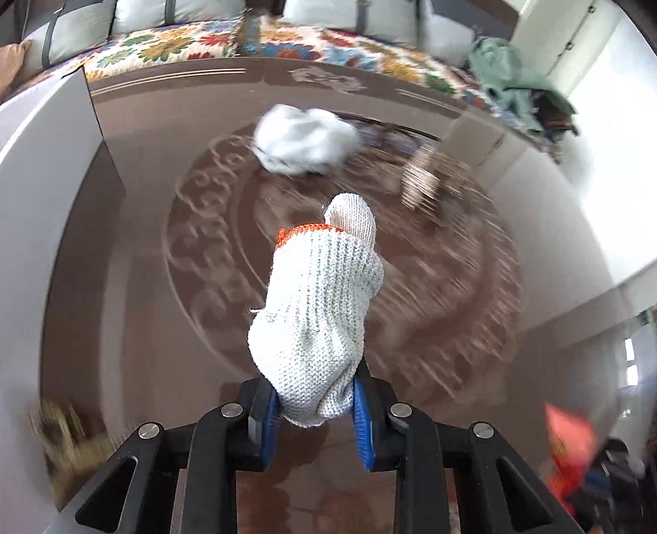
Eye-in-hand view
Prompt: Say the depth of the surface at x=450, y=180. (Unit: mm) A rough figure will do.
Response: 272 millimetres.

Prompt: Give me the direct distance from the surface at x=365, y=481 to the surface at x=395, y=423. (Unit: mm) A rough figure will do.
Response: 114 millimetres.

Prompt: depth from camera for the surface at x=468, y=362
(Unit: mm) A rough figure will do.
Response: 199 millimetres.

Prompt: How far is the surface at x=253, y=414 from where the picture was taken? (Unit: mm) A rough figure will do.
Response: 73 millimetres.

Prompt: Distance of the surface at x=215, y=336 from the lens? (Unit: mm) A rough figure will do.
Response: 161 millimetres.

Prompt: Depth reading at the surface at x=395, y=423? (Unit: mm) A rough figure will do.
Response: 72 millimetres.

